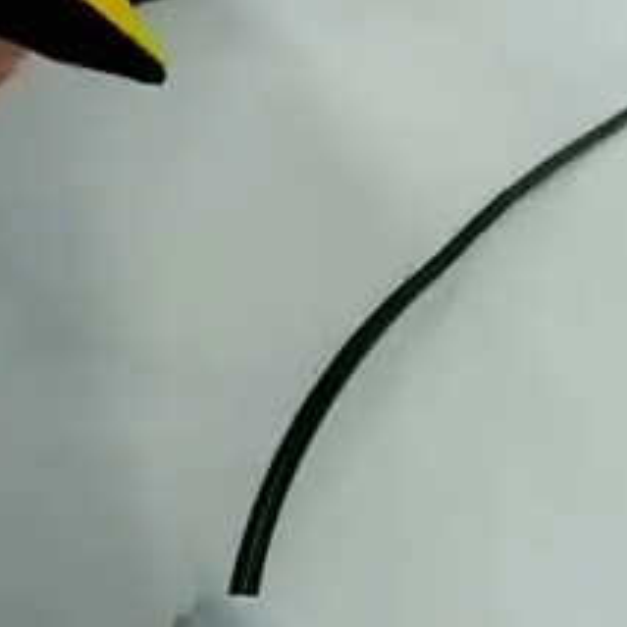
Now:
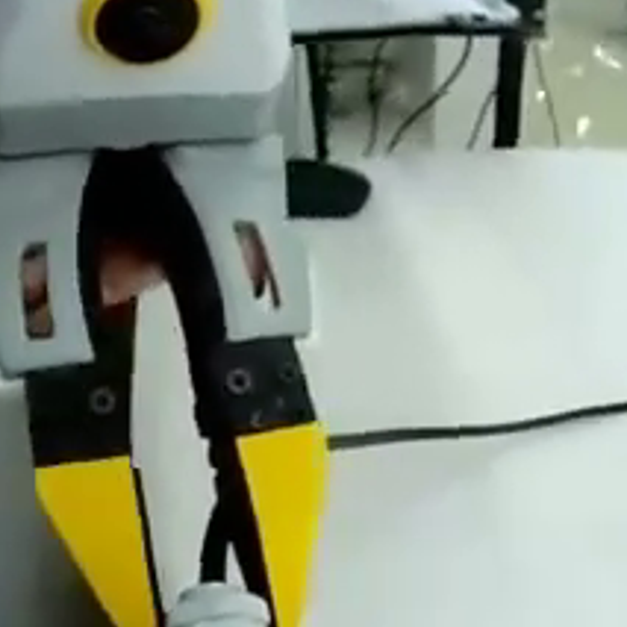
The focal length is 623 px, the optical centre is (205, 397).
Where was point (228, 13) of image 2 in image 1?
moved
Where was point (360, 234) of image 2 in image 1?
[194, 5]
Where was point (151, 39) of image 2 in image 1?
moved
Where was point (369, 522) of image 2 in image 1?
[257, 324]
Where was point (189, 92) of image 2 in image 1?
moved
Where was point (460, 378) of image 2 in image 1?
[344, 120]
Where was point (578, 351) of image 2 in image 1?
[491, 68]
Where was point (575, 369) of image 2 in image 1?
[493, 87]
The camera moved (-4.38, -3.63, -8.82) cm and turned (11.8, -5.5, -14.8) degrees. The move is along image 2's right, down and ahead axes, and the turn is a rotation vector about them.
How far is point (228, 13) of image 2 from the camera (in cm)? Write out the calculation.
In image 1: it moved, so can't triangulate
Depth ≈ 11.5 cm
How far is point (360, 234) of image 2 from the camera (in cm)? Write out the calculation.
In image 1: (194, 5)
Lens distortion: too large to triangulate
Depth ≈ 47.0 cm
